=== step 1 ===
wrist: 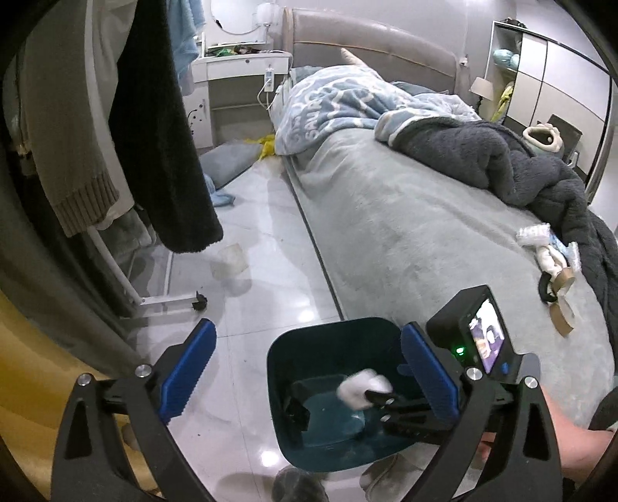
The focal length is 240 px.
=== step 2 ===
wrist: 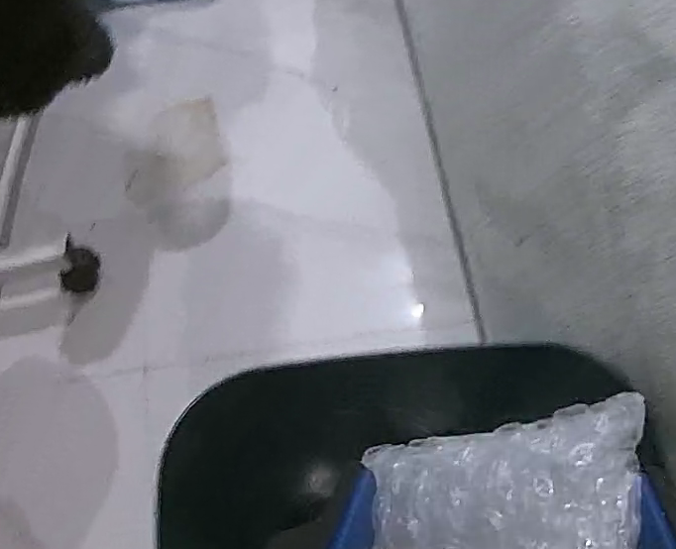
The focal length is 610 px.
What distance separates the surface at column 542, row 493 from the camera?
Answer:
3.7 in.
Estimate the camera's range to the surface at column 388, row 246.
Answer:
25.2 in.
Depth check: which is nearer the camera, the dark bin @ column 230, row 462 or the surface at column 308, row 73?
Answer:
The dark bin @ column 230, row 462.
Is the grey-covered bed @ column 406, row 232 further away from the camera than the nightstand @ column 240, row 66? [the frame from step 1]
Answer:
No.
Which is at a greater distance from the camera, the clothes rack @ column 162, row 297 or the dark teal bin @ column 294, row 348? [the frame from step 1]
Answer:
The clothes rack.
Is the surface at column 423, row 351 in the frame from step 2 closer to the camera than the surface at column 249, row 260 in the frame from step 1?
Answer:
Yes.
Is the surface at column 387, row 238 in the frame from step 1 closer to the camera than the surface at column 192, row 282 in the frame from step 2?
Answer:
Yes.
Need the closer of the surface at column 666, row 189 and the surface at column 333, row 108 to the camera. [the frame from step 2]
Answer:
The surface at column 666, row 189.
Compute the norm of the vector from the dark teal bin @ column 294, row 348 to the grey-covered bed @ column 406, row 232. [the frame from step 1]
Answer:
10.4 in.
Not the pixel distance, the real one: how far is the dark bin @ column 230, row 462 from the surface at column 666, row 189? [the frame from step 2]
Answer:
9.4 in.
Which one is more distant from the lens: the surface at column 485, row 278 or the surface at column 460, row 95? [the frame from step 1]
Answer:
The surface at column 460, row 95.
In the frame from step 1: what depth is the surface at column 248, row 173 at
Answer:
49.0 in.
